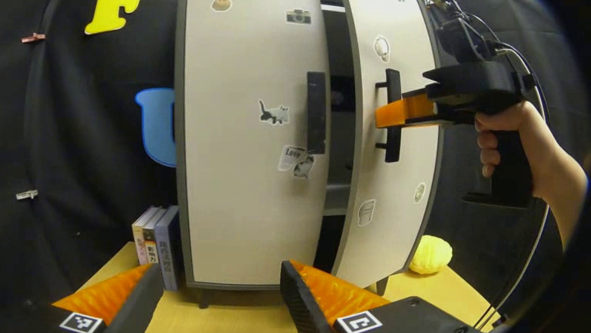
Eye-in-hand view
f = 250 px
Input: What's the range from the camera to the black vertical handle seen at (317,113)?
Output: 37.1 cm
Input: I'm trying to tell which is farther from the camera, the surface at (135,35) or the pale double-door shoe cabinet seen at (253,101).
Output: The surface at (135,35)
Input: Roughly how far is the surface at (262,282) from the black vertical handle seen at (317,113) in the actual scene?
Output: 40.2 cm
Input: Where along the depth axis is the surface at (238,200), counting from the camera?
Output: 41.7 cm
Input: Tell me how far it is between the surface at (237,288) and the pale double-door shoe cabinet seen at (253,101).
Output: 43.8 cm
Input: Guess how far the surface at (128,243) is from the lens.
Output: 72.7 cm
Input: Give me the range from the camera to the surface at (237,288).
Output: 47.4 cm
